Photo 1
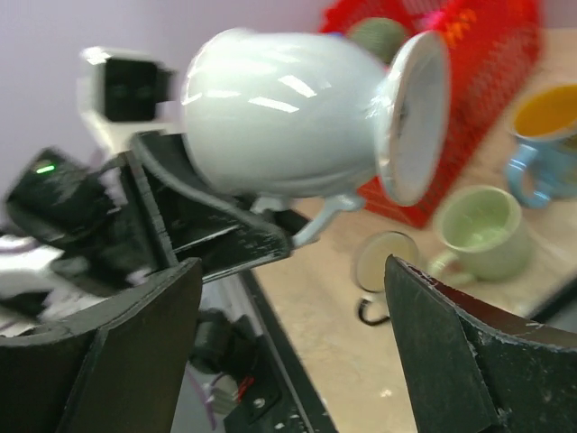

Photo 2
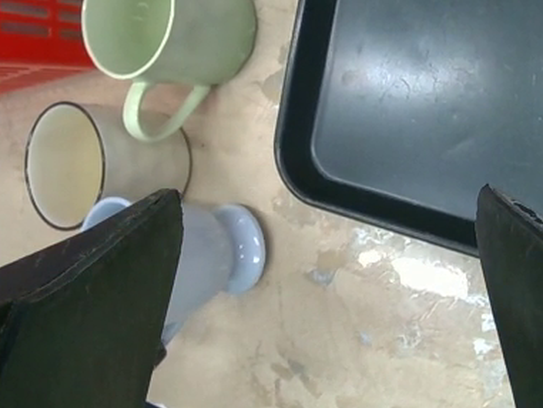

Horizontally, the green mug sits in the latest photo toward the left.
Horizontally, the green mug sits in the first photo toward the right.
